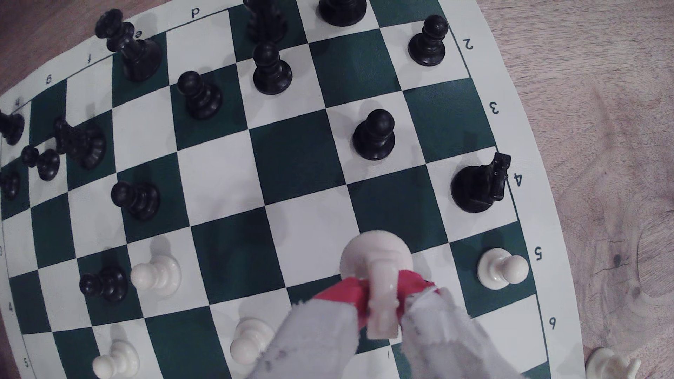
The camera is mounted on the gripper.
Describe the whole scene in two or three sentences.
A gripper with red on its fingertips reaches over a green and white board with black and white pieces standing on it. The board has letters and numbers along its border and lies on a wooden surface. One white piece lies off the board near the lower right.
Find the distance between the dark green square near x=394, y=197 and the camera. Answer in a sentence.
From the lens, the dark green square near x=394, y=197 is about 192 mm away.
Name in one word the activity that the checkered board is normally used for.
Chess
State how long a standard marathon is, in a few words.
About 42.2 kilometres
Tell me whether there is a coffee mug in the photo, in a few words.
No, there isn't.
